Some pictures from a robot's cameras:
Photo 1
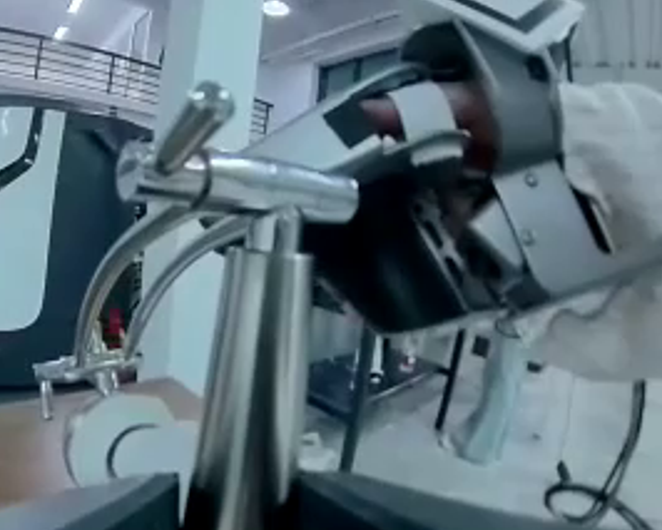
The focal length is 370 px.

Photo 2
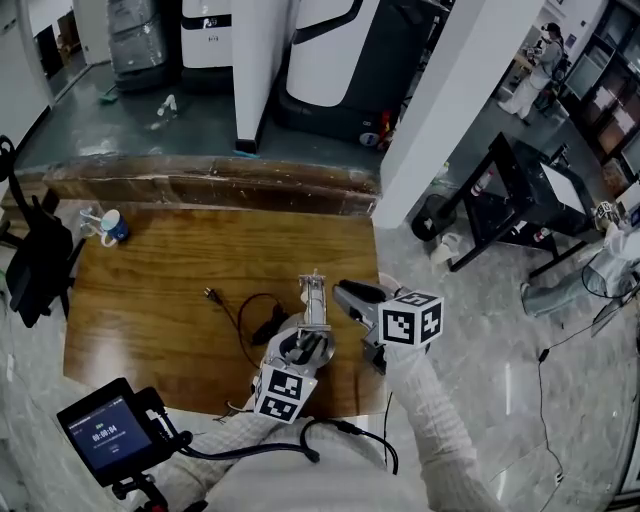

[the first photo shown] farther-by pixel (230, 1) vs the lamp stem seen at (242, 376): 0.86 m
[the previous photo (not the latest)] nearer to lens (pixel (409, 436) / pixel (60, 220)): pixel (60, 220)
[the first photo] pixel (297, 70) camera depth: 7.20 m
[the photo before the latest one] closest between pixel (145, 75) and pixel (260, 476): pixel (260, 476)
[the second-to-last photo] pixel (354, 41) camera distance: 6.38 m
